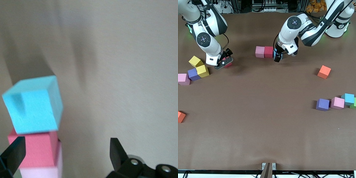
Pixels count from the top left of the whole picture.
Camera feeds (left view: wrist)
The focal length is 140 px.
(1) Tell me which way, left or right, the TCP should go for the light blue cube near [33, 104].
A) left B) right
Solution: A
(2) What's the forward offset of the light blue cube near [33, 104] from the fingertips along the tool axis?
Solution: 0.5in.
